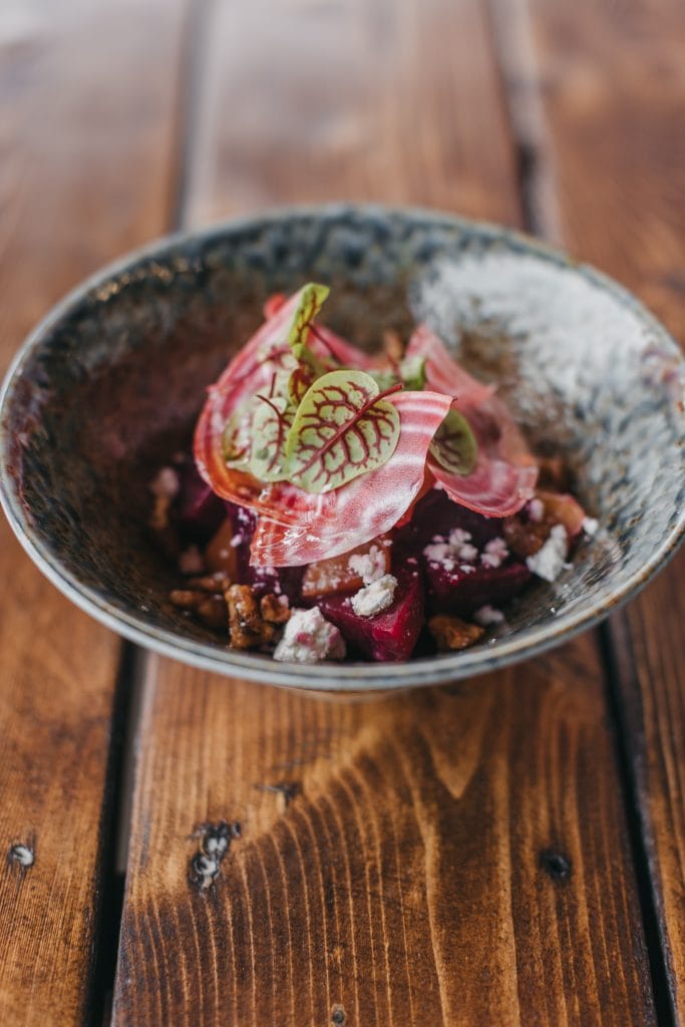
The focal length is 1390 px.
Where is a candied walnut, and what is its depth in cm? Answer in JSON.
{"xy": [247, 619], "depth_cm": 37.8}
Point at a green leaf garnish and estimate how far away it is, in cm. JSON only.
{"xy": [340, 431], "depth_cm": 37.7}
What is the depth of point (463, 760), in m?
0.403
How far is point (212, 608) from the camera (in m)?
0.388
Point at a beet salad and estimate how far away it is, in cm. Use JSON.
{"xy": [357, 499], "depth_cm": 37.5}
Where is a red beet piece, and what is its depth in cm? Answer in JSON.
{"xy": [473, 587], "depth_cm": 38.6}
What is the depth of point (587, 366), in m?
0.431
